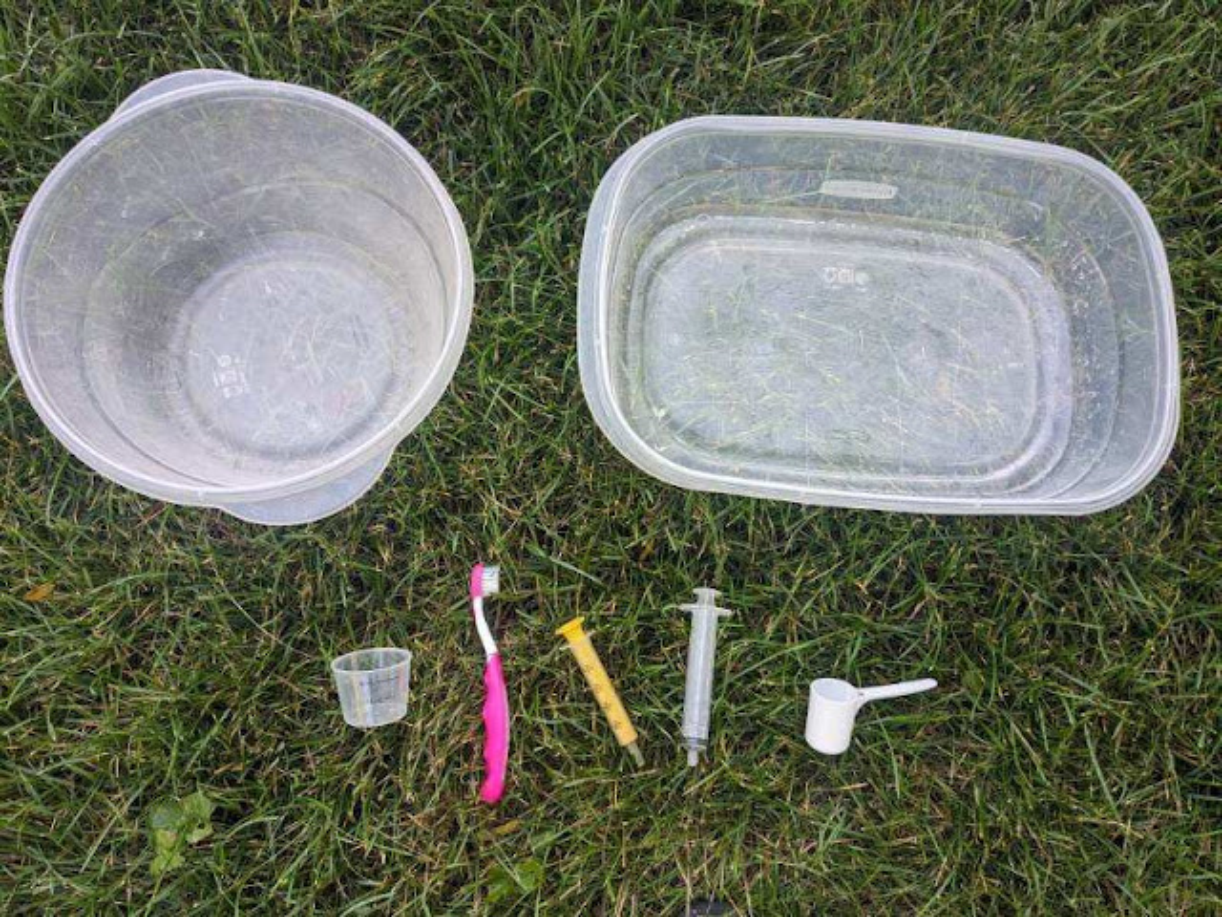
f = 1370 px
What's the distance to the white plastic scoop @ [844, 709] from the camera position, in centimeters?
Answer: Depth: 87.9 centimeters.
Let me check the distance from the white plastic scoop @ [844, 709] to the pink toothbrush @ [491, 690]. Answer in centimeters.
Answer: It's about 22.8 centimeters.
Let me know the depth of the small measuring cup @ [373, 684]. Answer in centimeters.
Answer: That's 87.7 centimeters.
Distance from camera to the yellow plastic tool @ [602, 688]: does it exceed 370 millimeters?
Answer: Yes.
